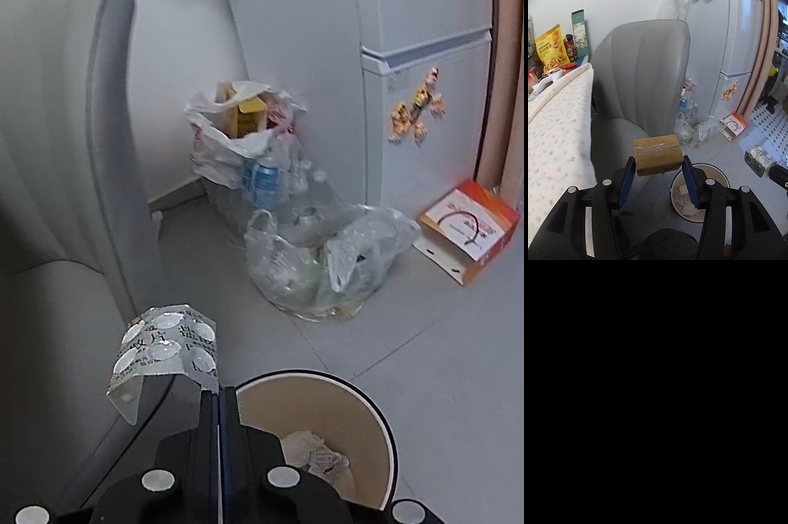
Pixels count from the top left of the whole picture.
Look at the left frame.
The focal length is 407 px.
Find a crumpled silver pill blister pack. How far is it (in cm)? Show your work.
Position in the image: (165, 354)
Edges: (109, 380), (216, 337)
Apparent size = √((216 - 109)² + (380 - 337)²) = 115 px
Actual size ≈ 4.0 cm
Distance = focal length × actual size / apparent size = 407 × 4.0 / 115 = 14.2 cm
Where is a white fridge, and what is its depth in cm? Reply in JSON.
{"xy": [410, 8], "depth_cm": 53.8}
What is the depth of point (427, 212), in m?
0.97
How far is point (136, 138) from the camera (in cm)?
111.6
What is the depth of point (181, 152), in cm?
120.9
